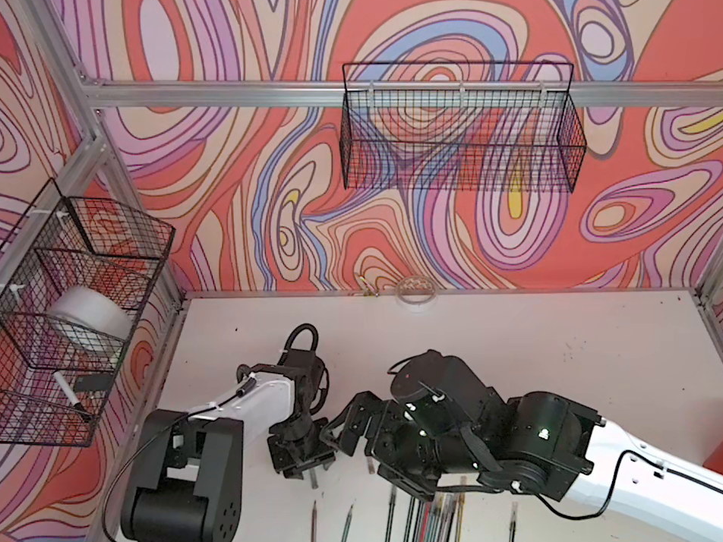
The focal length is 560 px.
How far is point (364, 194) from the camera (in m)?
1.08
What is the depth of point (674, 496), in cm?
43.8
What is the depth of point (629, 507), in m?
0.45
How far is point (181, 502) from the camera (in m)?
0.51
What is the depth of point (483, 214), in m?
1.13
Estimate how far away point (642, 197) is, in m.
1.10
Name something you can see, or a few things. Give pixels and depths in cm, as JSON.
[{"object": "white tape roll", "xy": [93, 308], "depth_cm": 75.2}]
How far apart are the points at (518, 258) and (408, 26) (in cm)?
51.2
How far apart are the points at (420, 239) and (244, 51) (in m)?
0.47
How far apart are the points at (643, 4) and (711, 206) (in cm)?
43.5
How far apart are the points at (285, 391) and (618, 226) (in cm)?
79.3
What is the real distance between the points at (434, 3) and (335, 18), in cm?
15.3
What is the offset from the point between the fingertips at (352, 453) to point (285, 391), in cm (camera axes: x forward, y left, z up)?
4.5, 8.9, 7.0
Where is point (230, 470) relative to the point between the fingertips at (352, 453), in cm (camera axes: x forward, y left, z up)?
-13.1, 9.9, 0.9
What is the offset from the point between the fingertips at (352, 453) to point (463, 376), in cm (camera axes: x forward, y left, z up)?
-18.1, -11.6, 10.0
